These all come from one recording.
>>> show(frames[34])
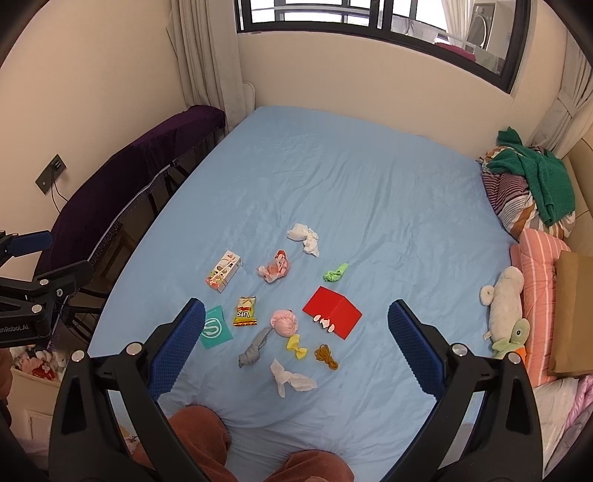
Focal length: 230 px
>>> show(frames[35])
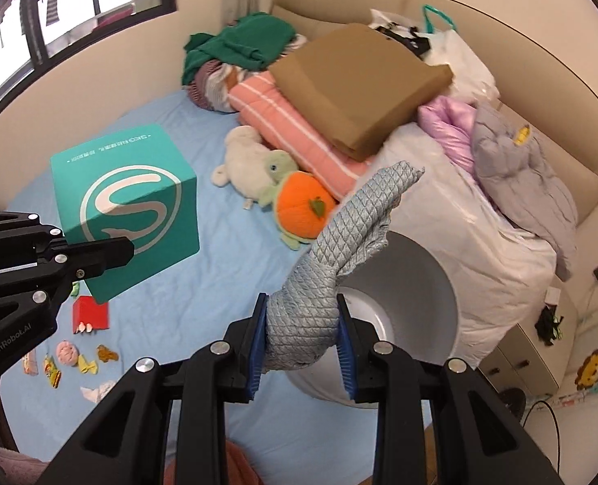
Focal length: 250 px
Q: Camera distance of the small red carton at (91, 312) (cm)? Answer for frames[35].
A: Close to 44.1 cm.
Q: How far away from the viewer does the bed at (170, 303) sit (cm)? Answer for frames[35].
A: Approximately 50.9 cm.
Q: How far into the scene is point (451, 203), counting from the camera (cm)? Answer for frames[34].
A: 78.8 cm.
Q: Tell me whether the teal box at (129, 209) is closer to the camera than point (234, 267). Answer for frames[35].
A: Yes
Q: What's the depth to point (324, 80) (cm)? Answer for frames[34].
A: Its depth is about 101.6 cm.
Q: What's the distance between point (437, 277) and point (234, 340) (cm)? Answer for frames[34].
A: Best guess: 64.1 cm.
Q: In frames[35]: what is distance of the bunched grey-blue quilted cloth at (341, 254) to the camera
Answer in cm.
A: The camera is 10.6 cm from the bunched grey-blue quilted cloth at (341, 254).
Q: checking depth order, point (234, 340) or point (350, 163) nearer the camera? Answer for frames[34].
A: Closer: point (234, 340)
